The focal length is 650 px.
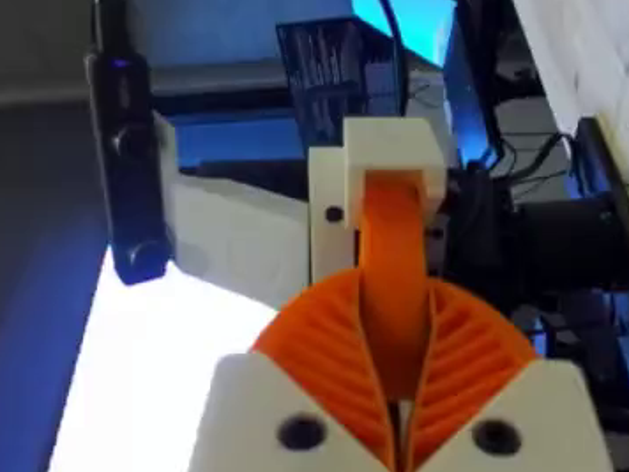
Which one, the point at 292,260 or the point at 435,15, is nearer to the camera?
the point at 292,260

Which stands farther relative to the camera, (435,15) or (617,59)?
(435,15)

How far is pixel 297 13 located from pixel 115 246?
2.44 meters

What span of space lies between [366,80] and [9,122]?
2.07 m

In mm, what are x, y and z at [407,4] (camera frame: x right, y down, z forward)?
(154, -381, 1062)

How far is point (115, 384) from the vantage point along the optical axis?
102.57 inches

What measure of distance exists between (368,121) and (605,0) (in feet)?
0.91

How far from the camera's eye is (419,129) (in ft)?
0.78

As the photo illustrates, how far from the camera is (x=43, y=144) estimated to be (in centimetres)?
319.3

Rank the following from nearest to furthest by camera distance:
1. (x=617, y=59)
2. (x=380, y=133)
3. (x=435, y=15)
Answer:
(x=380, y=133)
(x=617, y=59)
(x=435, y=15)

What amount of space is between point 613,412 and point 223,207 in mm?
1387

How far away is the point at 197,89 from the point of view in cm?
284.6

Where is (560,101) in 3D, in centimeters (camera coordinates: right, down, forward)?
(21.3, -11.6, 54.2)

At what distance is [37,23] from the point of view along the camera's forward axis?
2.67 meters

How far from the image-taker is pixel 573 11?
0.49 m

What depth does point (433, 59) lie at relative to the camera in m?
1.15

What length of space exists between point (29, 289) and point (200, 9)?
1.34m

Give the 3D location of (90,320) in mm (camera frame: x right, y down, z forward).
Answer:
(-900, 347, 2722)

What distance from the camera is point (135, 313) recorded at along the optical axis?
2.77 m

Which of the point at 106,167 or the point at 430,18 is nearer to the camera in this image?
the point at 106,167

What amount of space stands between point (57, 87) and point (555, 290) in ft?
9.24

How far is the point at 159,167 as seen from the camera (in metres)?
0.34

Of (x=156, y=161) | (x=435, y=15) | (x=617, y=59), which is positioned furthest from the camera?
(x=435, y=15)
